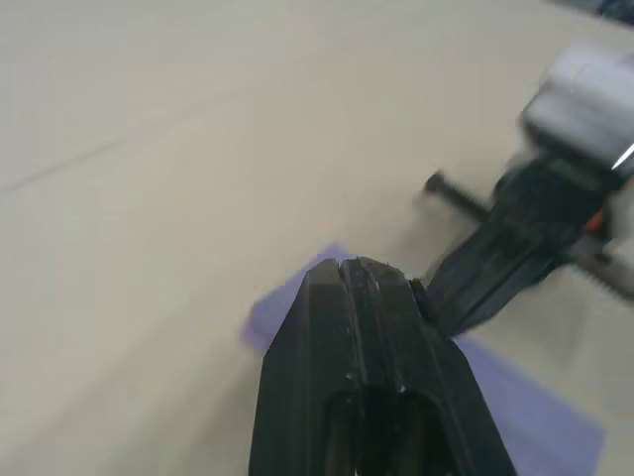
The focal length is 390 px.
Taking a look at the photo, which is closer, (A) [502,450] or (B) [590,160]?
(A) [502,450]

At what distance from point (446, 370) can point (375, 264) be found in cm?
2.6

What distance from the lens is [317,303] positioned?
0.068 m

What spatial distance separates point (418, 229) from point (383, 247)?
0.026 metres

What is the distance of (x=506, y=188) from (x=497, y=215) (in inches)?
0.48

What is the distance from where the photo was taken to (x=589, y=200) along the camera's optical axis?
150 millimetres

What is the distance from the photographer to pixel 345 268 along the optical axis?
7.9 cm

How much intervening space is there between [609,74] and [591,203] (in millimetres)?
49

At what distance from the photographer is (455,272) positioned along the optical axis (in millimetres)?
164

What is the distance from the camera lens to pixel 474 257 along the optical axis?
0.542ft

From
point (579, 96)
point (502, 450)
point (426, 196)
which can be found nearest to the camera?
point (502, 450)

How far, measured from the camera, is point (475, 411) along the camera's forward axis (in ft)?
0.187

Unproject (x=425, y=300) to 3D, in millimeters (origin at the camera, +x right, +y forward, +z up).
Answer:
(19, 70, -11)

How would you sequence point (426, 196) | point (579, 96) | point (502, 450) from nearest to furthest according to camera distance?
point (502, 450)
point (579, 96)
point (426, 196)

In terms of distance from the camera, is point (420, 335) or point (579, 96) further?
point (579, 96)

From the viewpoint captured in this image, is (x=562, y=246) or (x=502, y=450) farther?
(x=562, y=246)

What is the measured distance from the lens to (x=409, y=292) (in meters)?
0.071

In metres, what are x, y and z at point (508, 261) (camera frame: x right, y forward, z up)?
(0.078, 0.159, -0.010)

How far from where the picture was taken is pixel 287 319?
0.242 feet

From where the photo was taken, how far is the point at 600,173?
0.450 feet

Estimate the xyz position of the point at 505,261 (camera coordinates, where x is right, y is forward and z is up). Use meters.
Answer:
(0.077, 0.159, -0.010)

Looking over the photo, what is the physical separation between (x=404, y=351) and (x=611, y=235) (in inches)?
6.05
